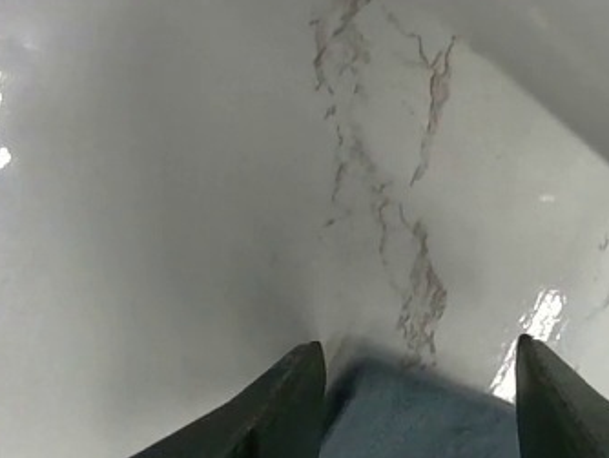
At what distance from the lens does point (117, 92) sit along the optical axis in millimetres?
132

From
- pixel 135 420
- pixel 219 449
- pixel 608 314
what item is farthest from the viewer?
pixel 608 314

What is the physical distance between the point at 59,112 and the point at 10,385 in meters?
0.051

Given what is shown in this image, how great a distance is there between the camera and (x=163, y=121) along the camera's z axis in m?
0.134

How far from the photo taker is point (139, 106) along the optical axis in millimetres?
133

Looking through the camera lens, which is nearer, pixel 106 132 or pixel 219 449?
pixel 219 449

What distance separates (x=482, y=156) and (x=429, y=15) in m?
0.031

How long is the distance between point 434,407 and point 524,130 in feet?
0.219

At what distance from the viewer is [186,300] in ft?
0.471

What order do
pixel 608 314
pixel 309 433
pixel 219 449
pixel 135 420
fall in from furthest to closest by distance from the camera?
pixel 608 314
pixel 135 420
pixel 309 433
pixel 219 449

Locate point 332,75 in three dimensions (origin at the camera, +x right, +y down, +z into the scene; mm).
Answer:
(6, -29, 139)

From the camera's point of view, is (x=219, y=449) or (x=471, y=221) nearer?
(x=219, y=449)

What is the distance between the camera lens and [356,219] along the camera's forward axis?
148mm

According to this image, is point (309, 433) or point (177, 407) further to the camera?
point (177, 407)

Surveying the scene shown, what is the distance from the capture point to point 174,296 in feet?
0.468

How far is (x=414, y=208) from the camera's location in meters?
0.150

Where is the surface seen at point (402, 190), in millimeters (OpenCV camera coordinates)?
(21, -8, 148)

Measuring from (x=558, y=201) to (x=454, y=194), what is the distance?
27 mm

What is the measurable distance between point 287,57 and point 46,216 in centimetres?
5.1

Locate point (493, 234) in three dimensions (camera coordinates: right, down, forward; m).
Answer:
(0.042, 0.001, 0.156)

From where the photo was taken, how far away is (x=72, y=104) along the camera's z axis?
0.428ft

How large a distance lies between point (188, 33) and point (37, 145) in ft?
0.105

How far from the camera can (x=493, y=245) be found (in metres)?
0.157
